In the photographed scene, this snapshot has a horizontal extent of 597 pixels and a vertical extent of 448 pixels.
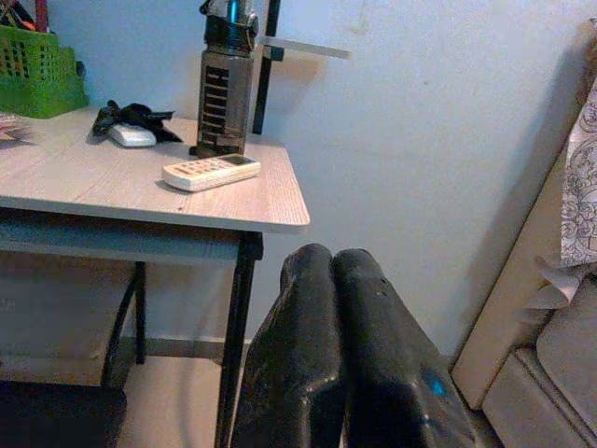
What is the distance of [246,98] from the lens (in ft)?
1.714

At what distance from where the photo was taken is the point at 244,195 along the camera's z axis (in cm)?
45.7

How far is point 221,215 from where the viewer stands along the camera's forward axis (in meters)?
0.400

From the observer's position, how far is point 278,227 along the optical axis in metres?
0.409

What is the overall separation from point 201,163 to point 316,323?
1.443 feet

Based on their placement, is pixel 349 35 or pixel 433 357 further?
pixel 349 35

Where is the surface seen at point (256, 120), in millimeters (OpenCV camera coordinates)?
(-93, -212, 770)

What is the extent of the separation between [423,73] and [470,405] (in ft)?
3.008

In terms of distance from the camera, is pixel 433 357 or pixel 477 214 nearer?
pixel 433 357

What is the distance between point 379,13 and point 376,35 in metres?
0.039

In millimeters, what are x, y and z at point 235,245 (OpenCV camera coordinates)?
(-82, 26, 474)

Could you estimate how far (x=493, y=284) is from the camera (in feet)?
3.514

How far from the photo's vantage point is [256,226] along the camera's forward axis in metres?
0.405

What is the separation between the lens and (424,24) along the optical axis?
2.464ft

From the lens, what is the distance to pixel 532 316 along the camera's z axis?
3.015 feet

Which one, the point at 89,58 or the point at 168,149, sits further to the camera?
the point at 89,58

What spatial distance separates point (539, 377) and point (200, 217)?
3.013 feet

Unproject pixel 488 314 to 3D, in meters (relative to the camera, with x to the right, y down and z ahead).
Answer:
(0.519, 0.246, 1.048)

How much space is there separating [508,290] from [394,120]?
1.773 feet

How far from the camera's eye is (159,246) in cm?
44.4

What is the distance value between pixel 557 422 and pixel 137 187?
987mm

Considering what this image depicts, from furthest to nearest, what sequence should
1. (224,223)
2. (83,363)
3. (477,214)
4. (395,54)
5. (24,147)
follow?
(477,214) → (395,54) → (83,363) → (24,147) → (224,223)

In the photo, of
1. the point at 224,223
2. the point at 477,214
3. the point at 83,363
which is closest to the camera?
the point at 224,223
